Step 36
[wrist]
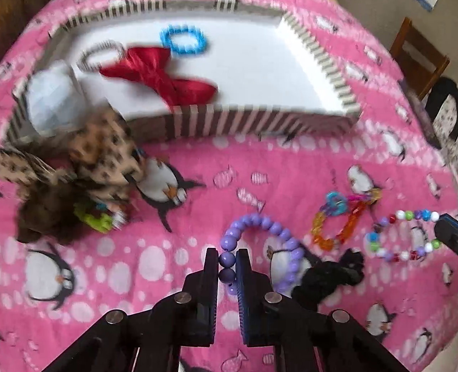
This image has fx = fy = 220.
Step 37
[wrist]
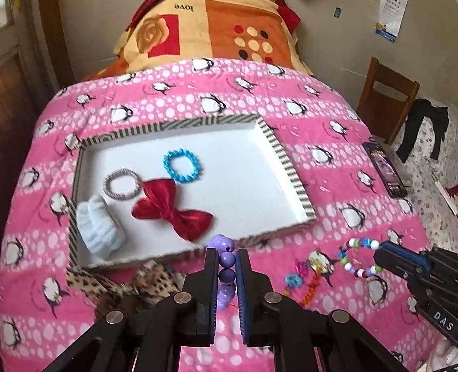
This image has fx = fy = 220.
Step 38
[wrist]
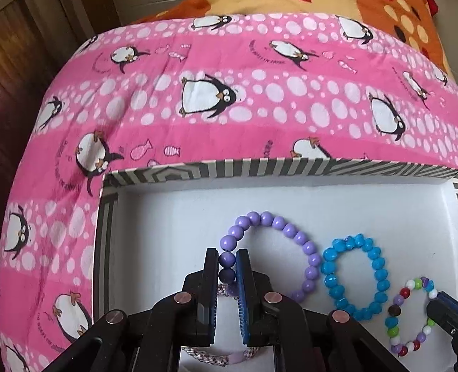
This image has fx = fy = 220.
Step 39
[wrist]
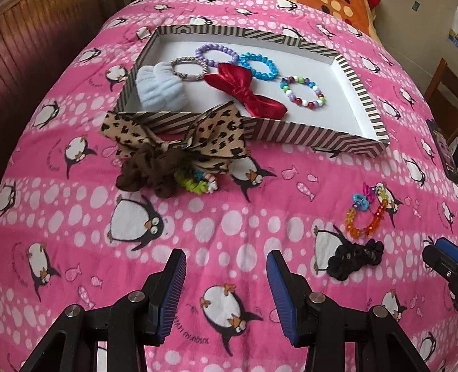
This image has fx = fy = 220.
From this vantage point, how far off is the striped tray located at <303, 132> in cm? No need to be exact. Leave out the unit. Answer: 22
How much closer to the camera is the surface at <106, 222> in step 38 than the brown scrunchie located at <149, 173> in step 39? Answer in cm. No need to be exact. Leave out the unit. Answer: 4
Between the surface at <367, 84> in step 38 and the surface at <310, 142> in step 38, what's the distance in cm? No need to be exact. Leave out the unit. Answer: 12
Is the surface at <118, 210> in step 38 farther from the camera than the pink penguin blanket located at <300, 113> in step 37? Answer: no
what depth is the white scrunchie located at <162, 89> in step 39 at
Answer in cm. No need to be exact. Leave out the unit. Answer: 21
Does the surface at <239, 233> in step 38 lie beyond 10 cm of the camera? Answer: yes
